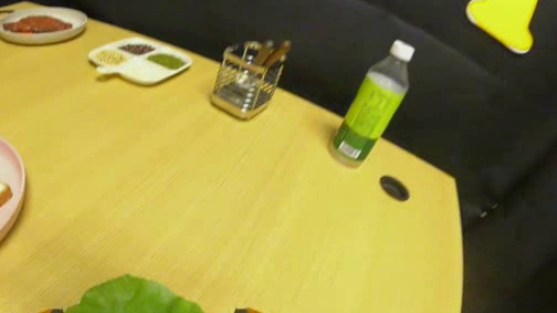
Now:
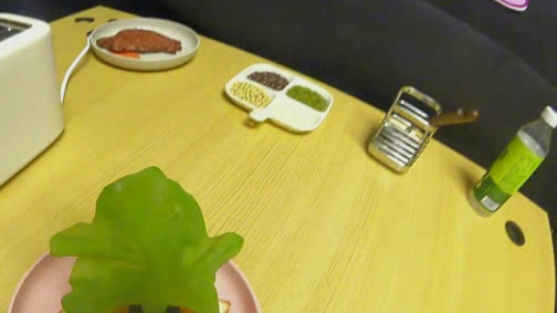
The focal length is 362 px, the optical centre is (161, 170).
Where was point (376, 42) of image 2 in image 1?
[246, 14]
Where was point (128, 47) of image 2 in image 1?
[25, 28]
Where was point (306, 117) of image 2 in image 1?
[155, 73]
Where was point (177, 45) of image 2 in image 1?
[66, 26]
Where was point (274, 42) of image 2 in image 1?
[161, 24]
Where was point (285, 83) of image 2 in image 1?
[150, 51]
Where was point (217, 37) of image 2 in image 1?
[107, 20]
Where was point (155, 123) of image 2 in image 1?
[20, 79]
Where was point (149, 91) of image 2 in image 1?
[30, 58]
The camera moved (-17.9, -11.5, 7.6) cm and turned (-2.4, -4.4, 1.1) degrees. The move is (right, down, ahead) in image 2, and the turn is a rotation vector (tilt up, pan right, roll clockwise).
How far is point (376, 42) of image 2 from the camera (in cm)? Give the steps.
Match in image 1: (246, 14)
Lens distortion: too large to triangulate
Depth ≈ 52.9 cm
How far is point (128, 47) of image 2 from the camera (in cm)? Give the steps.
Match in image 1: (25, 28)
Lens distortion: too large to triangulate
Depth ≈ 58.2 cm
